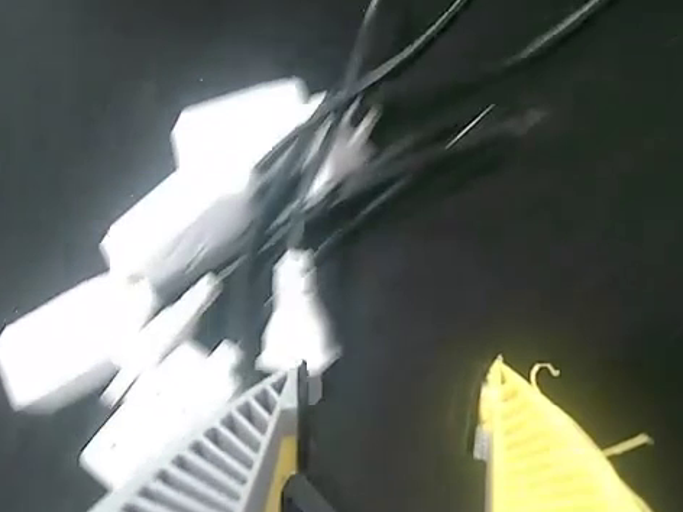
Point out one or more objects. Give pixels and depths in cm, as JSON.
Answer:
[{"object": "white sockets", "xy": [222, 138], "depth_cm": 23.4}]

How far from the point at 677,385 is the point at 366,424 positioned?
0.327 ft

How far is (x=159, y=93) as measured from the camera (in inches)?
11.17

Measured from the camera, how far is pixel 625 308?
8.30 inches

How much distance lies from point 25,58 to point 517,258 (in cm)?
23.8

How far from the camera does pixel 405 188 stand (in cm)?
24.0

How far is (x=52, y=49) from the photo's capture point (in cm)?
30.6

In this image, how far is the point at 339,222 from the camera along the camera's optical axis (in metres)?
0.241

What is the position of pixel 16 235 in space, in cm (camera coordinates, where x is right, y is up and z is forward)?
(-13.6, 0.9, 28.3)

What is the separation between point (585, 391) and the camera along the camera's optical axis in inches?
8.12

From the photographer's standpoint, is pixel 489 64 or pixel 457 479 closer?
pixel 457 479

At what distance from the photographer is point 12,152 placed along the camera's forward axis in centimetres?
29.6

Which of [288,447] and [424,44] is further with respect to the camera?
[424,44]

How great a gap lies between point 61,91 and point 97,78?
0.059 feet

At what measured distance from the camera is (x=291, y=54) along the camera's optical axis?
0.272 m

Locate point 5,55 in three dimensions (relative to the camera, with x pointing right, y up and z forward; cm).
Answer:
(-15.4, 9.2, 31.3)

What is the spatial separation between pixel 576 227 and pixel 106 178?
187mm
